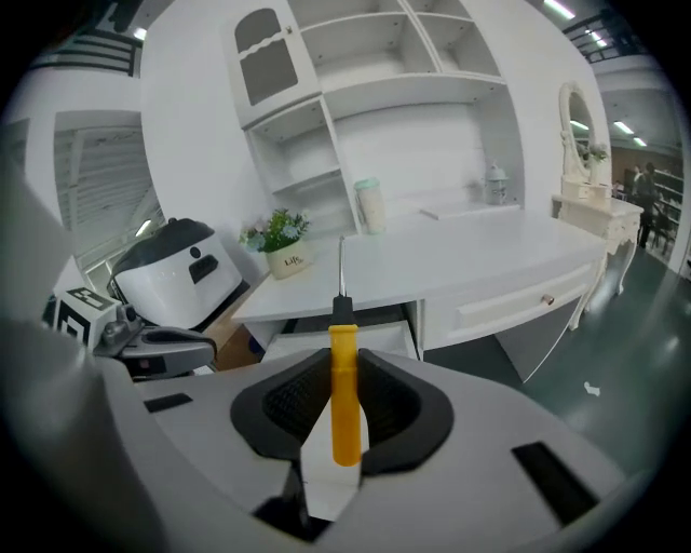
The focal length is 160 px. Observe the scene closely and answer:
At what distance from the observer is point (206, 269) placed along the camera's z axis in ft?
1.929

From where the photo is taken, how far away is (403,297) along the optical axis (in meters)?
0.248

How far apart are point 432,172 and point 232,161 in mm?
999

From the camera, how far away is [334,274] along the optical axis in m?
0.370

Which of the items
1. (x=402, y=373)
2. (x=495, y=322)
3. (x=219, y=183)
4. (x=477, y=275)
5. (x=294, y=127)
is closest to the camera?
(x=402, y=373)

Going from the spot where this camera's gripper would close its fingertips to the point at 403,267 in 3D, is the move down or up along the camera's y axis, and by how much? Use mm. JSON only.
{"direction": "up", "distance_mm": 66}

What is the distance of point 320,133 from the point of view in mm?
588

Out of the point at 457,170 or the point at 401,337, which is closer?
the point at 401,337

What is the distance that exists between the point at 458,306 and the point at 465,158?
2.523 ft

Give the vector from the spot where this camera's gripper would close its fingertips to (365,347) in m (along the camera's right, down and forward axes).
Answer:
(0.054, 0.129, 0.275)

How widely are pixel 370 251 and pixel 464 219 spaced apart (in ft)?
1.196

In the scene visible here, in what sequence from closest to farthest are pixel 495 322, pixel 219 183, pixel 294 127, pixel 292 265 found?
1. pixel 495 322
2. pixel 292 265
3. pixel 294 127
4. pixel 219 183

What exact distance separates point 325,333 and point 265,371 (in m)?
0.327

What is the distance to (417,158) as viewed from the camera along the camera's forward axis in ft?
1.991

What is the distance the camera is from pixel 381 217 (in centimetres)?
54.2

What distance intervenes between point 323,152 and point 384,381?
826 millimetres

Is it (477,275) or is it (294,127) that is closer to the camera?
(477,275)

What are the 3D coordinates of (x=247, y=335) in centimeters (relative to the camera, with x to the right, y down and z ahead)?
(-30.4, 19.1, 44.4)

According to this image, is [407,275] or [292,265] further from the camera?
[292,265]

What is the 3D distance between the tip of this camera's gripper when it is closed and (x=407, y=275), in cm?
22.2

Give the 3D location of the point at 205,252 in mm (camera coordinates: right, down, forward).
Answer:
(-632, -97, 600)

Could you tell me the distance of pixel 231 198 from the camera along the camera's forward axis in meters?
0.753

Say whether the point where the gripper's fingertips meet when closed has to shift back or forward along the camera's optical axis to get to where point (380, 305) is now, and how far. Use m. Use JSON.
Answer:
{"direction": "forward", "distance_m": 0.150}

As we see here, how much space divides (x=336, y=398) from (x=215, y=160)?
3.799 ft

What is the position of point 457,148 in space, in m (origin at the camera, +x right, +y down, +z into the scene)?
(0.509, -0.575, 0.554)

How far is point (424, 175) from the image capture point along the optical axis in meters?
0.639

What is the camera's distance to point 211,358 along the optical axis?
0.139 m
